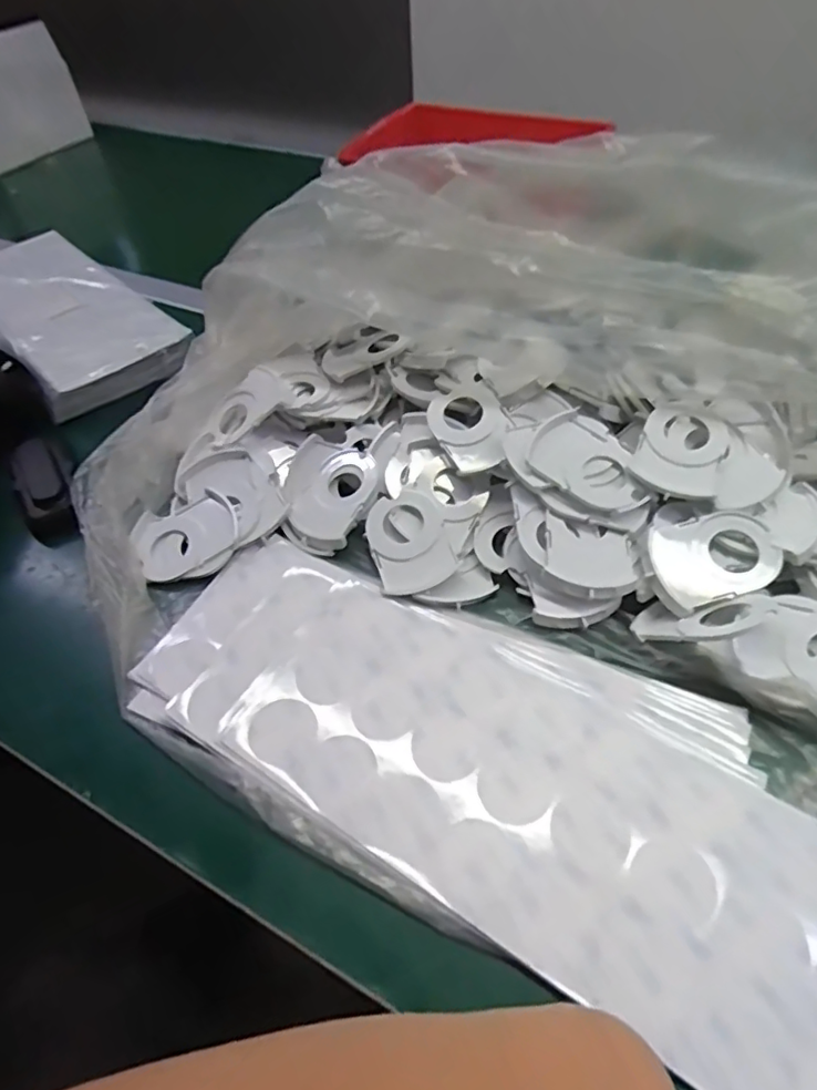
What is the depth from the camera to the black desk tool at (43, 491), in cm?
50.8
